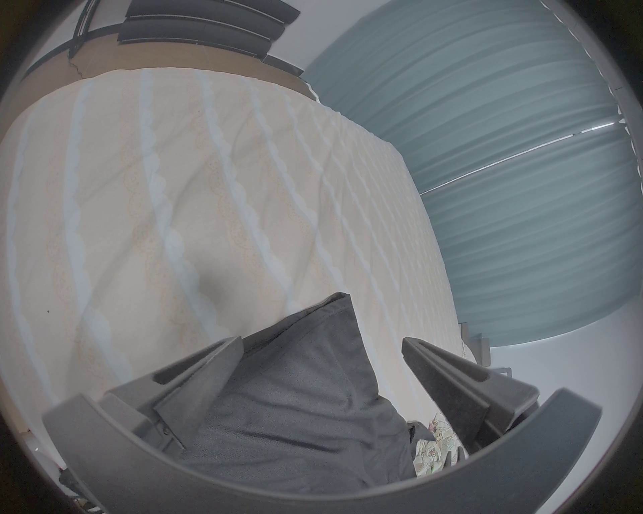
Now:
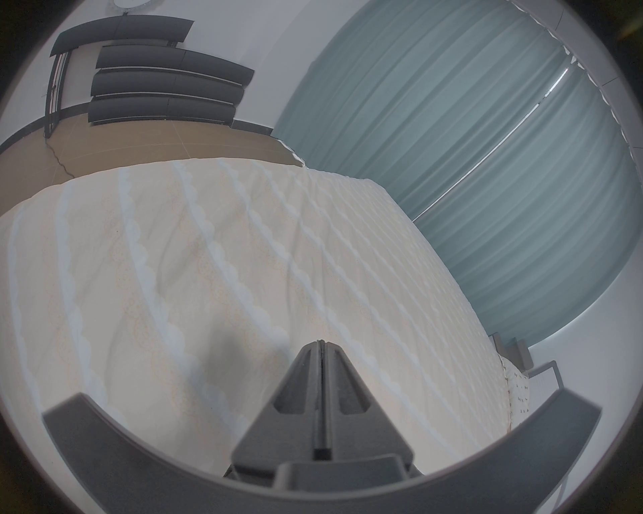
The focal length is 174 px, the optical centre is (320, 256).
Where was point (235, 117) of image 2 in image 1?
[269, 53]
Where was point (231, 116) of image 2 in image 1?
[265, 51]
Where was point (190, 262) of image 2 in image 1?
[257, 149]
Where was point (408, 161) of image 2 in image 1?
[431, 138]
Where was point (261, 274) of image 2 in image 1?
[303, 175]
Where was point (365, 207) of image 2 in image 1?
[381, 163]
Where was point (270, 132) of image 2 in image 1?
[300, 73]
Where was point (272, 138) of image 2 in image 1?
[301, 80]
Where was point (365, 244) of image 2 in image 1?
[376, 189]
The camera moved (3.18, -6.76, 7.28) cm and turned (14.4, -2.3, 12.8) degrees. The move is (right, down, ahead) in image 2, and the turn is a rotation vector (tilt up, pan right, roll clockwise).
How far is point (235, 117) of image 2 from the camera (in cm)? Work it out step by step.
In image 1: (269, 53)
Lens distortion: too large to triangulate
Depth ≈ 127.4 cm
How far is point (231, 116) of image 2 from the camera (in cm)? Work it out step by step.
In image 1: (265, 51)
Lens distortion: too large to triangulate
Depth ≈ 120.8 cm
